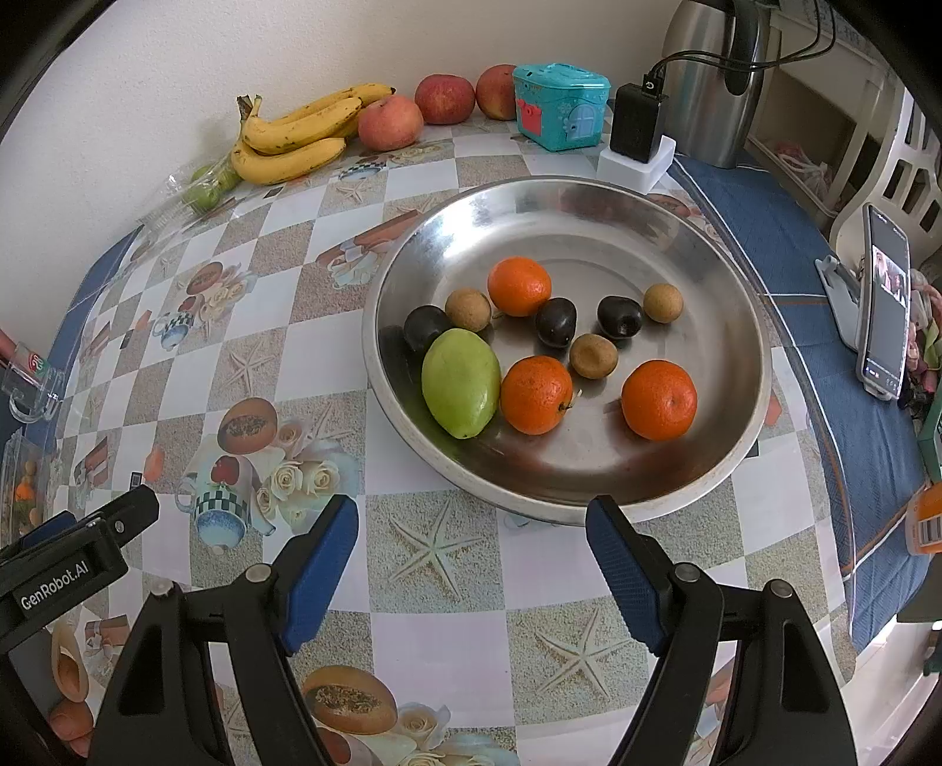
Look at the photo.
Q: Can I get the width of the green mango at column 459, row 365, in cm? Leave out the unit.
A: 3.7
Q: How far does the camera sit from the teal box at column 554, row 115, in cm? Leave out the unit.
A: 25.0
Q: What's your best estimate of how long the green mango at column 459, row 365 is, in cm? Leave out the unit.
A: 5.3
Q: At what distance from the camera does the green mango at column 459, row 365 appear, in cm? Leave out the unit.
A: 16.3
